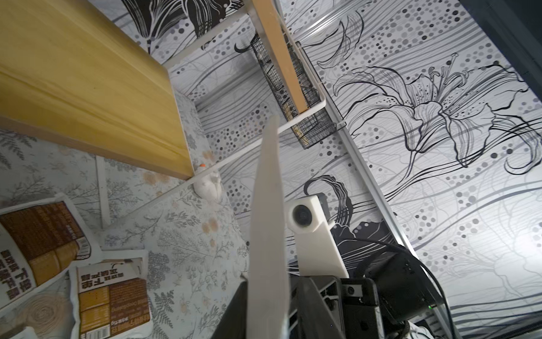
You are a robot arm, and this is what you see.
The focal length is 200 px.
farthest of the spot at (114, 180) and the spot at (80, 119)	the spot at (114, 180)
the spot at (464, 275) depth from viewpoint	565 mm
greater camera distance (the spot at (77, 68), the spot at (451, 260))	the spot at (451, 260)
the spot at (481, 271) z distance from camera	555 mm
